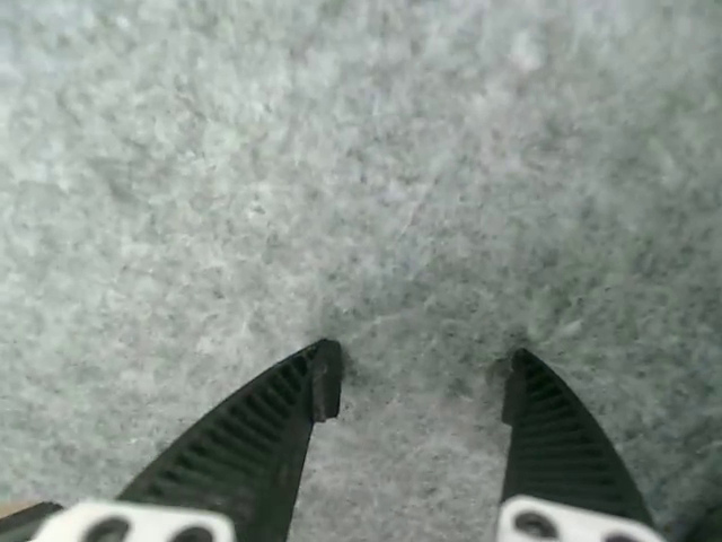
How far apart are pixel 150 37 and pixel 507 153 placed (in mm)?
81

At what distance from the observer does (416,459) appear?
157 millimetres

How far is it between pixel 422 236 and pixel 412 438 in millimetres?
66

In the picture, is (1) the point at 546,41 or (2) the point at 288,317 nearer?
(1) the point at 546,41

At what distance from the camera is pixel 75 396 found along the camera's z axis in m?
0.153

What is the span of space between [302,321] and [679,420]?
0.355 ft

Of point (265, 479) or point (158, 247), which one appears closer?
point (265, 479)

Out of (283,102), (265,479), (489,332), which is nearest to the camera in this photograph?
(265,479)

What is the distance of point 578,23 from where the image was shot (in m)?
0.102

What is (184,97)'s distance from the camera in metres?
0.114

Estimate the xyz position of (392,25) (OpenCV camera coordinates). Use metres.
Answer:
(0.004, -0.050, 0.104)

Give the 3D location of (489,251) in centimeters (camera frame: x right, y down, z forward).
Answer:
(2.9, -0.5, 12.5)

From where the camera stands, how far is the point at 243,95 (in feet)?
0.370

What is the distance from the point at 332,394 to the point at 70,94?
91 millimetres

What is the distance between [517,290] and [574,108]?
0.045 metres

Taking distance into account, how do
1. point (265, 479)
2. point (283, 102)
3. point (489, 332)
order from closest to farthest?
point (265, 479) < point (283, 102) < point (489, 332)

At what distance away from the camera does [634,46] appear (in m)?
0.103

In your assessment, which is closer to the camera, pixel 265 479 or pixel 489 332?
pixel 265 479

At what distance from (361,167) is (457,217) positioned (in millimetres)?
26

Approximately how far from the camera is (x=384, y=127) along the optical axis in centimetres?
11.4

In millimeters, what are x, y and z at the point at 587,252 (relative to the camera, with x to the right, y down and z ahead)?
(52, -5, 123)

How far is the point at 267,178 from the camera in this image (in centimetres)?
12.1

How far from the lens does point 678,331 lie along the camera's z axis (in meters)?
0.130
